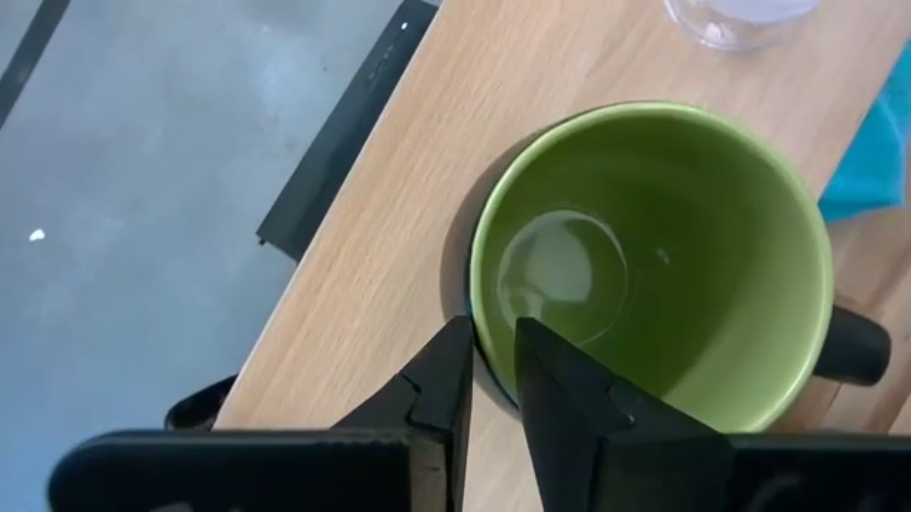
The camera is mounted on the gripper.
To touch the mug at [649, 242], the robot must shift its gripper 0.059 metres to the right, 0.004 metres up and 0.064 metres forward.
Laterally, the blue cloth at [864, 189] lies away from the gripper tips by 0.282 metres to the right.
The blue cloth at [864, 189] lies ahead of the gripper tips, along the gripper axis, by 0.231 metres.
